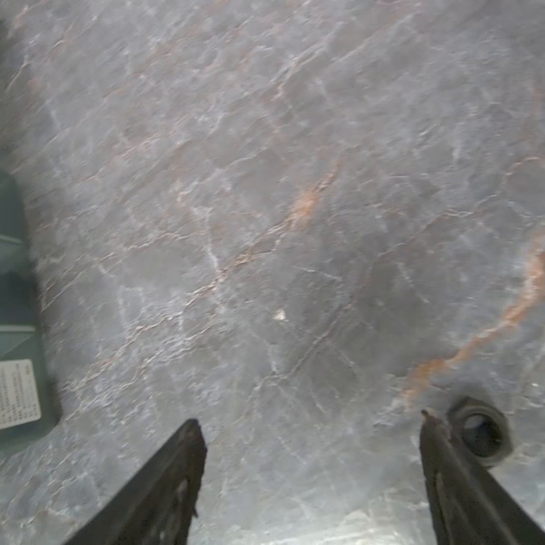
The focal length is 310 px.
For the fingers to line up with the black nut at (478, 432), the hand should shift 6.8 cm right.
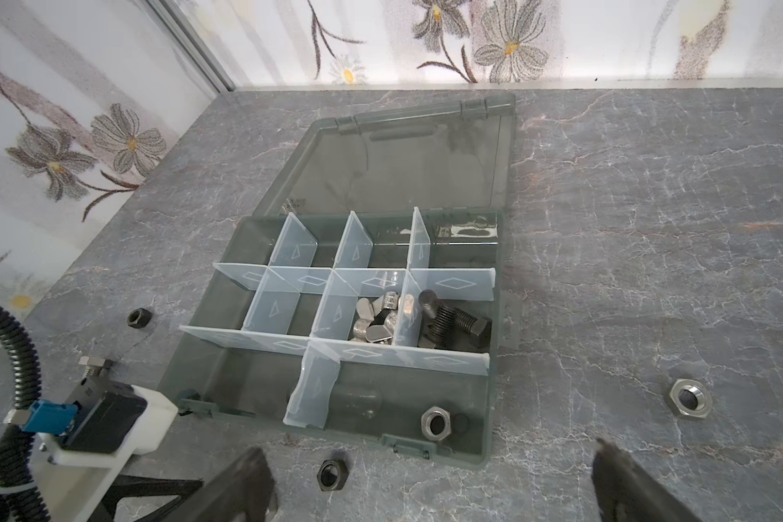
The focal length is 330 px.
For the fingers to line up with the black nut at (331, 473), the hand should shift 7.9 cm left.
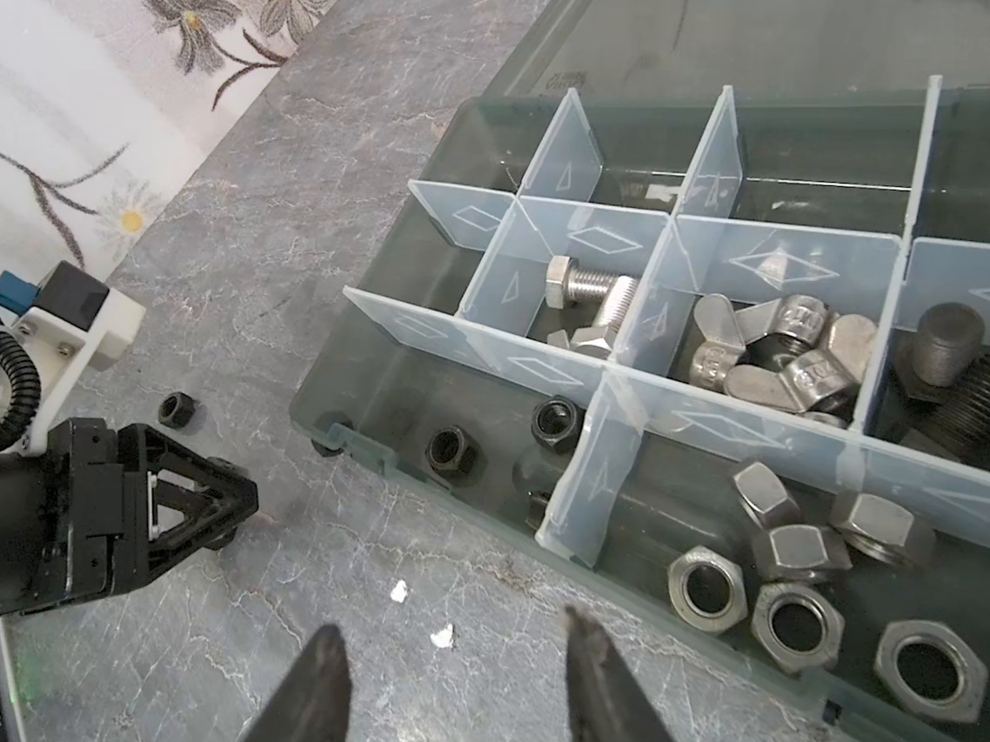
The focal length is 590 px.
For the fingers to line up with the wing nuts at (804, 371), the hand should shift 12.3 cm right.
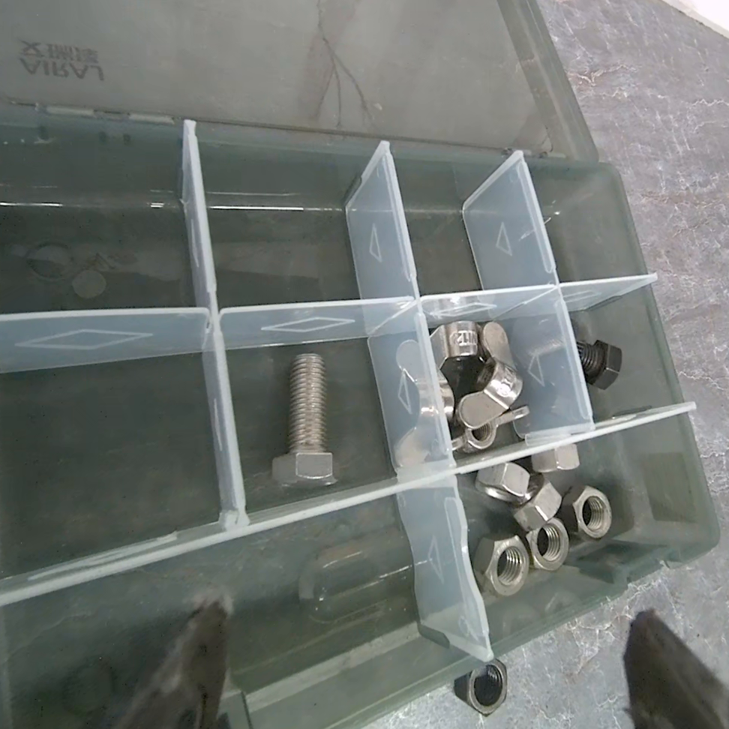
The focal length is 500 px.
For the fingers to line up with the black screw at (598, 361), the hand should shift 9.8 cm right.
